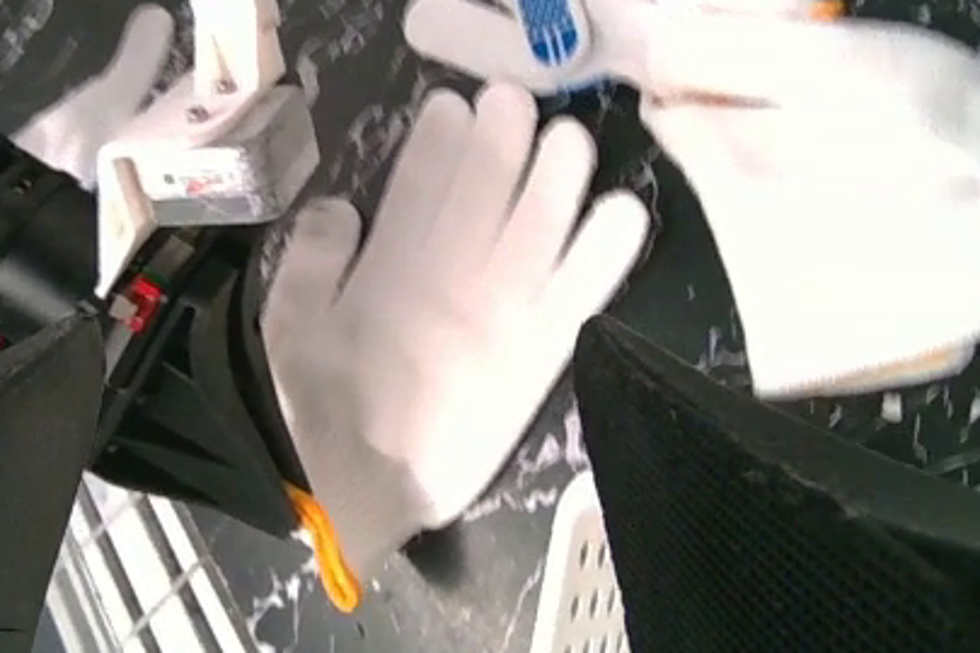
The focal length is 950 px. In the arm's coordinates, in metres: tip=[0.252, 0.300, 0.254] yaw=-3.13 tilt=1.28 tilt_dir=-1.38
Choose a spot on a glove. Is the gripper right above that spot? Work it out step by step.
Glove: pixel (419, 344)
Spot straight below the gripper: (681, 472)
Offset right in the image: about -0.098 m
Offset up in the image: about 0.055 m
Image right, in the arm's axes = (cos(yaw), sin(yaw)) = (cos(-3.13), sin(-3.13)) = (-1.000, -0.012)
Image up, in the arm's axes = (-sin(yaw), cos(yaw)) = (0.012, -1.000)
Move = offset right * image right + offset up * image up = -0.098 * (-1.000, -0.012) + 0.055 * (0.012, -1.000) = (0.099, -0.054) m
Target = tip + move = (0.252, 0.300) + (0.099, -0.054) = (0.351, 0.246) m
Distance to move = sqrt(0.099^2 + (-0.054)^2) = 0.113 m
Lined up (within 0.02 m)? 0.113 >= 0.02, so no
